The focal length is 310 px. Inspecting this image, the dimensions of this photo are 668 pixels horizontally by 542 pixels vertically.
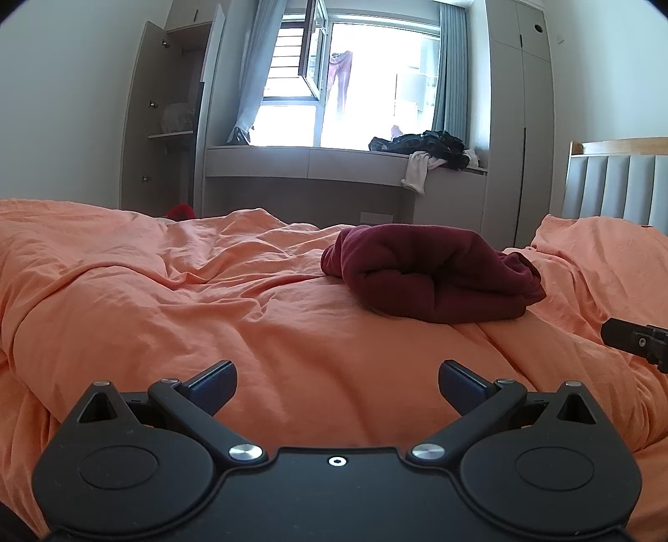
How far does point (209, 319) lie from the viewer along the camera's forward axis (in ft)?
0.759

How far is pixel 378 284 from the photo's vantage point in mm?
241

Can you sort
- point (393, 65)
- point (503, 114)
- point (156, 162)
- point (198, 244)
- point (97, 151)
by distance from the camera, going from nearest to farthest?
point (198, 244), point (97, 151), point (503, 114), point (156, 162), point (393, 65)

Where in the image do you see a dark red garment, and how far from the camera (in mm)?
[434, 275], 274 mm

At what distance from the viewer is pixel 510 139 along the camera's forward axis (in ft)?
5.501

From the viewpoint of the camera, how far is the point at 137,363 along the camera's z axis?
17.3 cm

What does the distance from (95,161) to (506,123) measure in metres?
2.621

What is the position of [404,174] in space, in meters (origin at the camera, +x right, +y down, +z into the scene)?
(0.384, -0.695, 1.791)

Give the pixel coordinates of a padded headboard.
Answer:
(618, 188)

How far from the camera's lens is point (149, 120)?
1.720 metres

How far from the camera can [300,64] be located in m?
1.684

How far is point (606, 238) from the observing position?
0.585 metres

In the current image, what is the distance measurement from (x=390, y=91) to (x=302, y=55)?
3.095 feet

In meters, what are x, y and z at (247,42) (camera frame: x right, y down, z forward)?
(-0.773, -2.035, 1.897)

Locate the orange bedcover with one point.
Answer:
(209, 300)

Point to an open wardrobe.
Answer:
[167, 117]

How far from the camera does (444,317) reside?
0.839 ft

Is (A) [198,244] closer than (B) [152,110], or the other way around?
(A) [198,244]

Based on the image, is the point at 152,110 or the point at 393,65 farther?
the point at 393,65

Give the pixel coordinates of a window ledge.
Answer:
(309, 161)

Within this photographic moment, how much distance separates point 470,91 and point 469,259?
241.3cm

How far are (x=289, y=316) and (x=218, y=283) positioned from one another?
0.233 meters
